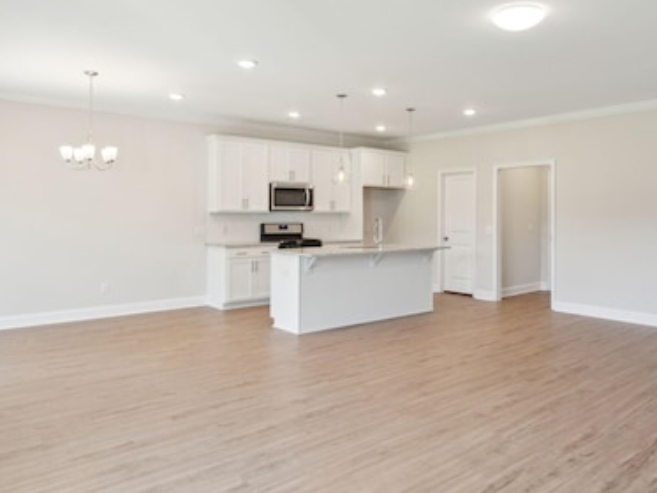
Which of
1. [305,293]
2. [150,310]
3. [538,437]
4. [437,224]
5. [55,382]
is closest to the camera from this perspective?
[538,437]

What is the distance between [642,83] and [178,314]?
19.9 feet

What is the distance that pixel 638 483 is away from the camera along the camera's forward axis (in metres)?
2.57

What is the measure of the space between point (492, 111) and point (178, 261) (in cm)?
467

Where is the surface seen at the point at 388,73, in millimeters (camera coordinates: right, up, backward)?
(582, 1659, -5006)

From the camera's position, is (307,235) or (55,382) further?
(307,235)

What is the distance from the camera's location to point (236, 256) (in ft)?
24.5

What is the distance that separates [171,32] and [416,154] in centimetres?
582

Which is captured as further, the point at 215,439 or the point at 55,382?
the point at 55,382

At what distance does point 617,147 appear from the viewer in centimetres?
624

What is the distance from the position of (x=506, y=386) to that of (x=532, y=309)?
351 centimetres

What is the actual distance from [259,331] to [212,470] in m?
3.18

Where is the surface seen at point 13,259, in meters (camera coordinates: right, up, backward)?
(-3.52, -0.13, -6.50)

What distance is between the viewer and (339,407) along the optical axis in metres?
3.76

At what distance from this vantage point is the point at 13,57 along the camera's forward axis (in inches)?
193

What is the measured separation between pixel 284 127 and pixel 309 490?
6505 millimetres

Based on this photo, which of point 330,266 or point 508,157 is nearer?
point 330,266

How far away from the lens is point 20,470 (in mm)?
3043

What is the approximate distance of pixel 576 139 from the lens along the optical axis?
6660mm

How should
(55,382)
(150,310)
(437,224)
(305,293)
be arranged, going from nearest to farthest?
(55,382)
(305,293)
(150,310)
(437,224)

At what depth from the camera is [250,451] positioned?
3141mm

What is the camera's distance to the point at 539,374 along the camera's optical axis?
4346 millimetres

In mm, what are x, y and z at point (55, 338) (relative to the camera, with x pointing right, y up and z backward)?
(-2792, -944, -5961)
